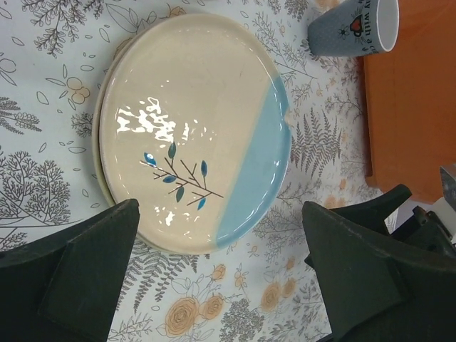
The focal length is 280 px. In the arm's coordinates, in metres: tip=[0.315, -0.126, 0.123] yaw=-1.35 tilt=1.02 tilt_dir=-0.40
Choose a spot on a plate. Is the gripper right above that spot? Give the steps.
Plate: at (195, 137)
Going straight down, the gripper lands at: (141, 187)
Gap right in the picture ≈ 0.050 m
Gap up in the picture ≈ 0.039 m
Picture right, in the arm's axes = (cos(yaw), sin(yaw)) = (cos(-1.35), sin(-1.35)) = (0.219, -0.976)
Picture up, in the arm's axes = (-sin(yaw), cos(yaw)) = (0.976, 0.219)
Move = gap right * picture right + gap up * picture up = 0.050 * (0.219, -0.976) + 0.039 * (0.976, 0.219) = (0.049, -0.040) m
Target = tip + move = (0.315, -0.126) + (0.049, -0.040) = (0.364, -0.166) m
Length of the move = sqrt(0.049^2 + (-0.040)^2) = 0.063 m
Lined up (within 0.02 m)? 0.063 >= 0.02, so no
